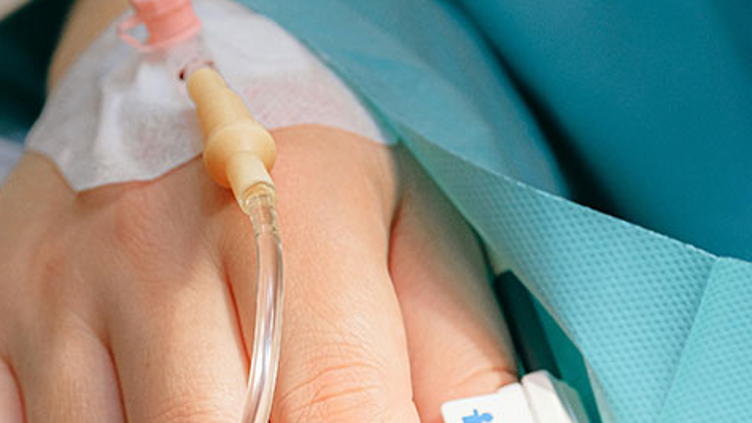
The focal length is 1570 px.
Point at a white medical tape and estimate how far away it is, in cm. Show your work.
Position in the image: (159, 112)
Opposite edges: (26, 137), (325, 67)
Span in the image = √((325 - 26)² + (137 - 67)²) = 307 px
Physical span ≈ 5.6 cm
Distance from the camera = focal length · physical span / span in the image = 1570 · 5.6 / 307 = 28.6 cm
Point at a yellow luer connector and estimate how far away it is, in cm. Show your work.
Position in the image: (231, 137)
Opposite edges: (199, 69), (256, 193)
Span in the image = √((256 - 199)² + (193 - 69)²) = 136 px
Physical span ≈ 2.2 cm
Distance from the camera = focal length · physical span / span in the image = 1570 · 2.2 / 136 = 25.4 cm
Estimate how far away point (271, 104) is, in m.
0.284
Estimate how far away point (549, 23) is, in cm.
30.5
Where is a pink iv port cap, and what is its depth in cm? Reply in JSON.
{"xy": [162, 11], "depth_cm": 29.1}
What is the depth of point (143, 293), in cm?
26.7
